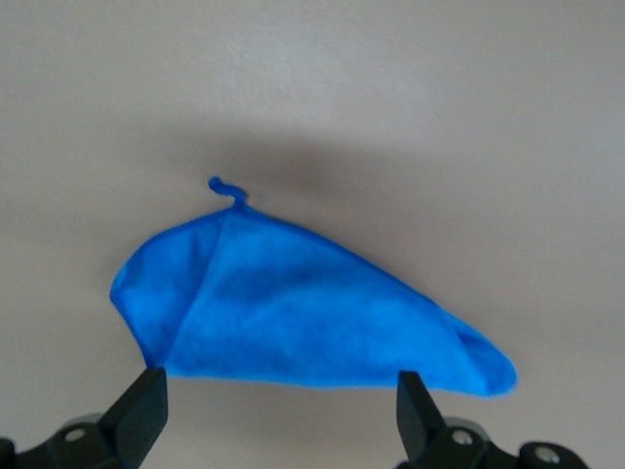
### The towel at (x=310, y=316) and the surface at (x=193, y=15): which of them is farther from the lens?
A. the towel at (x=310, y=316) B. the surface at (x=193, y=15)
A.

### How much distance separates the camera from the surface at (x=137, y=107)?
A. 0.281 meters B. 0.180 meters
A.

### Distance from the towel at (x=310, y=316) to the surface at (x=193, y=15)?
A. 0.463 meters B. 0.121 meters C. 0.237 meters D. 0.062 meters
C.

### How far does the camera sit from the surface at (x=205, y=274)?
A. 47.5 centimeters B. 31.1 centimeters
B.

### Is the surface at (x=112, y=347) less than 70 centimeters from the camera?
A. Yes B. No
A.

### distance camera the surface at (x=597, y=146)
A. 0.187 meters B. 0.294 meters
B.

